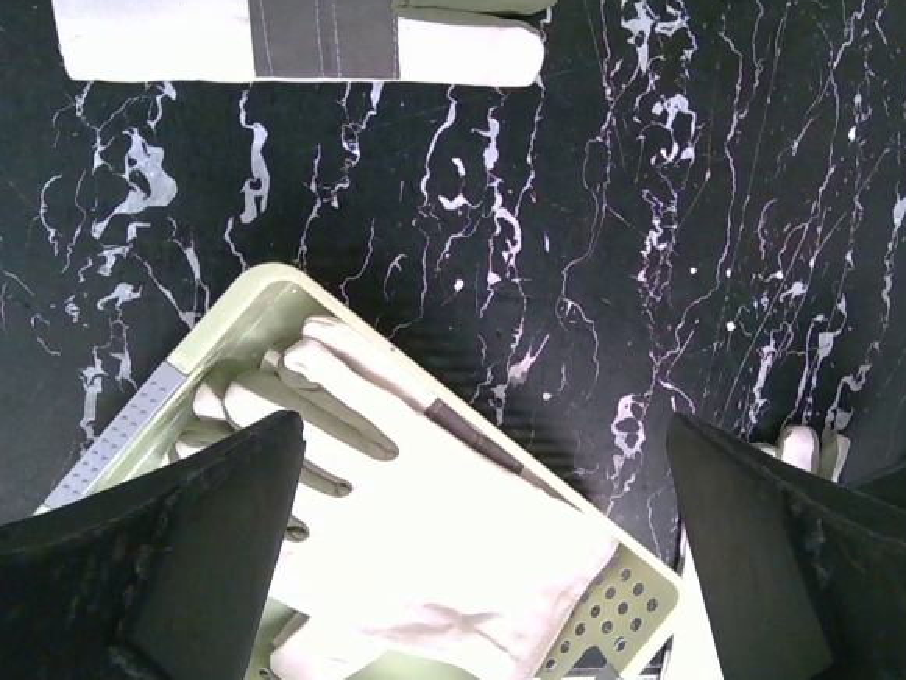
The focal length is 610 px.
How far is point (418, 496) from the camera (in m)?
0.358
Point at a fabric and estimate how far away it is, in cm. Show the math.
Position in the image: (150, 24)
Edge pixels: (58, 27), (530, 27)
Span in pixels = 530 - 58 = 472 px
True span ≈ 23.2 cm
Distance = focal length · true span / span in pixels = 610 · 23.2 / 472 = 30.0 cm
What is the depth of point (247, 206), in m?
0.329
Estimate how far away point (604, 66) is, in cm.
36.1
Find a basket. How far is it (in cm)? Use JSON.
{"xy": [621, 616], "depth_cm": 36.0}
